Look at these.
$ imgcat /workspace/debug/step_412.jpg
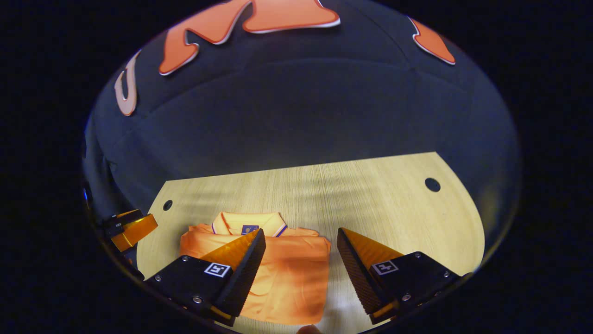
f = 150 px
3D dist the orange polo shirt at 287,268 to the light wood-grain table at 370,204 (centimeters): 21.5
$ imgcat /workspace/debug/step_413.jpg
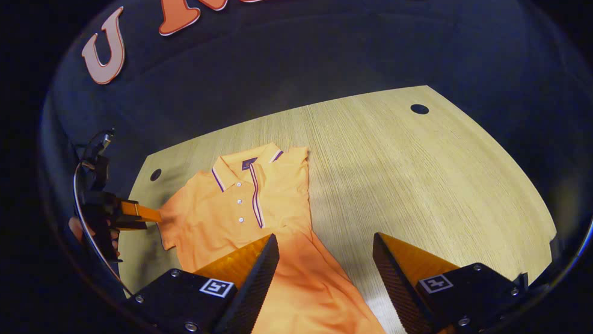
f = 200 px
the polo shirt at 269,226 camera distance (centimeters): 30.1
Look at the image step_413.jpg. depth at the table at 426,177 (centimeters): 29.1
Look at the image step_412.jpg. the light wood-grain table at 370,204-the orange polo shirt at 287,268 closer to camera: orange polo shirt
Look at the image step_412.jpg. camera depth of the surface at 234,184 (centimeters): 39.3
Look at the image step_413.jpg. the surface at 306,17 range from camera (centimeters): 29.9
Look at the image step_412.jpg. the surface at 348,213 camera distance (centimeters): 27.3
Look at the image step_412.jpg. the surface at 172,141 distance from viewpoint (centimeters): 30.2
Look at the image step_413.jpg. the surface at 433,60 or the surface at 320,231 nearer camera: surface at 320,231
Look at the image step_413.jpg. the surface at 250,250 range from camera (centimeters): 12.1
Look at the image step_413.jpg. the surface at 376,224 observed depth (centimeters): 26.6
